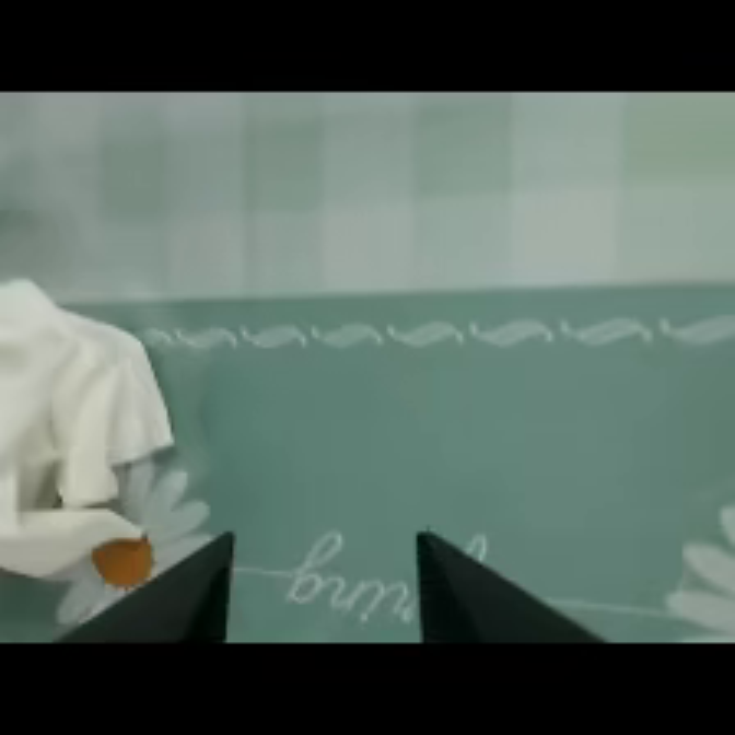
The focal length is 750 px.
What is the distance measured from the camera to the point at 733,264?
0.911 feet

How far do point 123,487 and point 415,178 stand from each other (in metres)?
0.217

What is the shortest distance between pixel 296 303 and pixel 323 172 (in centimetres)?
5.9

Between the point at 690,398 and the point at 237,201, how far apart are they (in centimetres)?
21.3

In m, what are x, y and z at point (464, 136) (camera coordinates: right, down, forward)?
(0.060, -0.113, 0.311)

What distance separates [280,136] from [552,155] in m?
0.121

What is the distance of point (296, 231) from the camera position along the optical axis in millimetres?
344

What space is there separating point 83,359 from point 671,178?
269 mm

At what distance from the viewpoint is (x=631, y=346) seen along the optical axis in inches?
11.56

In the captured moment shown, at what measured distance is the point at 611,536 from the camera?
0.304m

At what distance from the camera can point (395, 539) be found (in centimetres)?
34.3

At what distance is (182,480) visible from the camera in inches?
15.15

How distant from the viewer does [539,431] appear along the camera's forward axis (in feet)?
1.020

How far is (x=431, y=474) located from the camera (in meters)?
0.332

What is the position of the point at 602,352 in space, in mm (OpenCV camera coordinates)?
(112, -22, 298)

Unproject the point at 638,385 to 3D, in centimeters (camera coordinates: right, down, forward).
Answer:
(12.5, -0.9, 29.4)

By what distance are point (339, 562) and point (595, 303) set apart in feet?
0.534

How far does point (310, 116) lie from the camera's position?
1.101 ft
